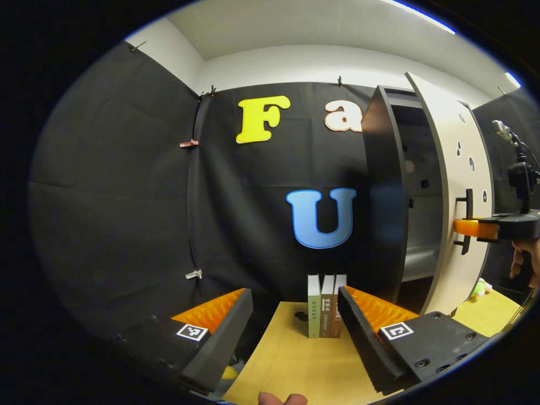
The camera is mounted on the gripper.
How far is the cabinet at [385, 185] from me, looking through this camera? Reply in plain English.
47.1 cm or so.
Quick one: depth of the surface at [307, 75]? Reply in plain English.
It's 81.2 cm away.
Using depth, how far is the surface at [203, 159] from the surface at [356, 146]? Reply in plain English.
~78.1 cm
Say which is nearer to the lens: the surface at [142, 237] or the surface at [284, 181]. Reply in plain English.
The surface at [142, 237] is closest.
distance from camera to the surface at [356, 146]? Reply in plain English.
I'd estimate 77.1 cm.
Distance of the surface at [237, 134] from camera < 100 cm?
yes
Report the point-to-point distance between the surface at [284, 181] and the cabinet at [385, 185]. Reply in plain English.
It comes to 46.5 cm.
